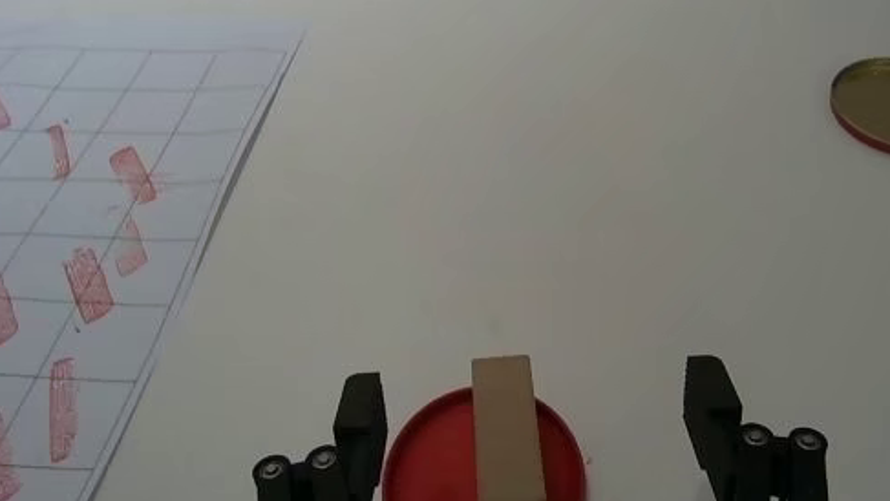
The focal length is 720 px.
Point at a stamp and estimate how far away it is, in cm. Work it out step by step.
Position in the image: (503, 445)
Opposite edges: (476, 447), (540, 444)
Apparent size = sqrt((540 - 476)**2 + (447 - 444)**2) = 64 px
Actual size ~ 1.8 cm
Distance from the camera = focal length * actual size / apparent size = 720 * 1.8 / 64 = 20.2 cm
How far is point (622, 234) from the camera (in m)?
0.300
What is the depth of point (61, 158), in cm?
34.1
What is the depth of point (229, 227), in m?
0.312
